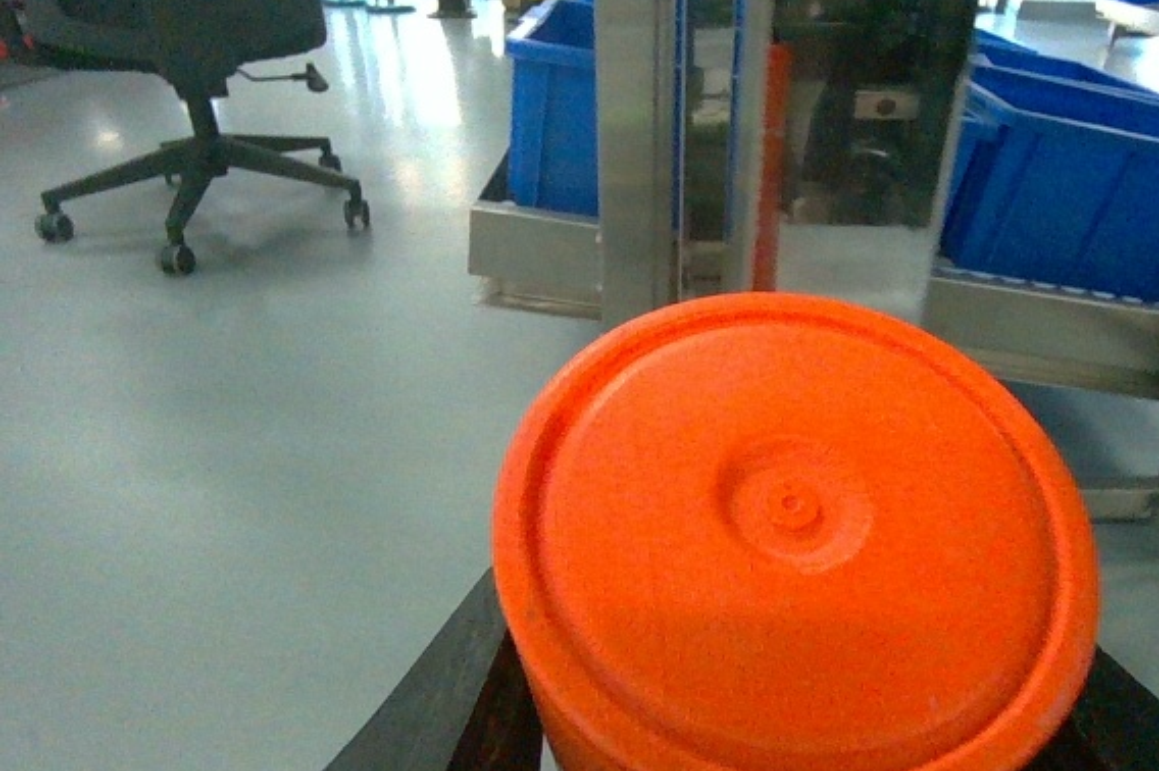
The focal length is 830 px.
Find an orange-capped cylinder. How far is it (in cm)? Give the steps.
Location: (796, 555)
Opposite edges: (494, 571), (1096, 571)
Apparent size = 1096 - 494 = 602 px
True size ≈ 4.8 cm
Distance = focal length * true size / apparent size = 830 * 4.8 / 602 = 6.6 cm
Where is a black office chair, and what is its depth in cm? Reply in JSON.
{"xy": [174, 15], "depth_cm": 141.0}
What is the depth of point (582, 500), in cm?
6.6
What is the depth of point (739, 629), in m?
0.06
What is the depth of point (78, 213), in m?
1.82
